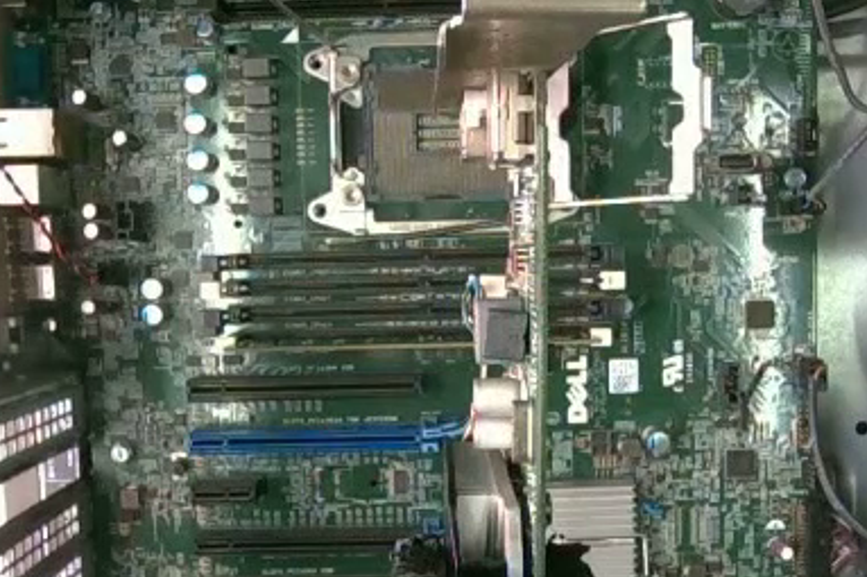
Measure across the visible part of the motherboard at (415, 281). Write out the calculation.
Real size ≈ 28.3 cm
Edges: (80, 293), (813, 267)
Size in the image = √((813 - 80)² + (293 - 267)²) = 733 px
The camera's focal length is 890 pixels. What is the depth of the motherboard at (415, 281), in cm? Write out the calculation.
Depth = focal length × real size / size in the image = 890 × 28.3 / 733 = 34.4 cm
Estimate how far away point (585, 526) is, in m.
0.344
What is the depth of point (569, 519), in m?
0.345
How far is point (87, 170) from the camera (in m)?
0.342
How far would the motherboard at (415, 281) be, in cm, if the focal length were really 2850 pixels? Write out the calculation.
Depth = focal length × real size / size in the image = 2850 × 28.3 / 733 = 110.0 cm
